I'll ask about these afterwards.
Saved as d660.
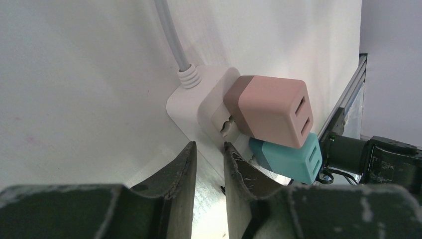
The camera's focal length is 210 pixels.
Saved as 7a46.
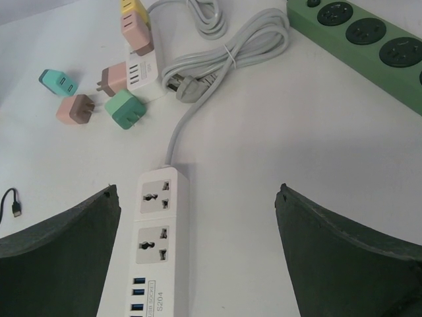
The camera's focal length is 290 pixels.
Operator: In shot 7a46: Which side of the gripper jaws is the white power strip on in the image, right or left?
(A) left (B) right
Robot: A
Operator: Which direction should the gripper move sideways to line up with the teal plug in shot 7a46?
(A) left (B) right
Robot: A
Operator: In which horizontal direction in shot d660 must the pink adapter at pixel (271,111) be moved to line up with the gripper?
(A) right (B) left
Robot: B
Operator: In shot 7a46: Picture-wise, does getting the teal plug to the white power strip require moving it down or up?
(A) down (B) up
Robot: A
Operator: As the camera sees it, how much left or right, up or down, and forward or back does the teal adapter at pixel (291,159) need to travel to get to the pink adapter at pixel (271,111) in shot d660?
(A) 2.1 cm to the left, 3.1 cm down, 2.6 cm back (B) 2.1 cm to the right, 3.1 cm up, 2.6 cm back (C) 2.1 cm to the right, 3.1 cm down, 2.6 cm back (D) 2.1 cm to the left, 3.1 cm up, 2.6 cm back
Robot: D
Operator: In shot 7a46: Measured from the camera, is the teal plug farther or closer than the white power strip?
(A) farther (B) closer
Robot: A
